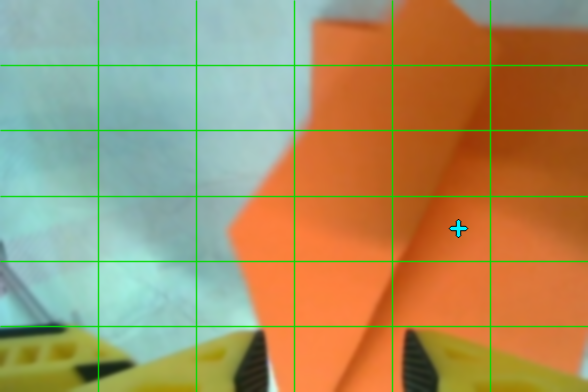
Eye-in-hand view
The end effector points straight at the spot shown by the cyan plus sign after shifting 3.6 centimetres to the right and 0.5 centimetres up.
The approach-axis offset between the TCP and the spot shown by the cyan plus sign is 4.1 centimetres.
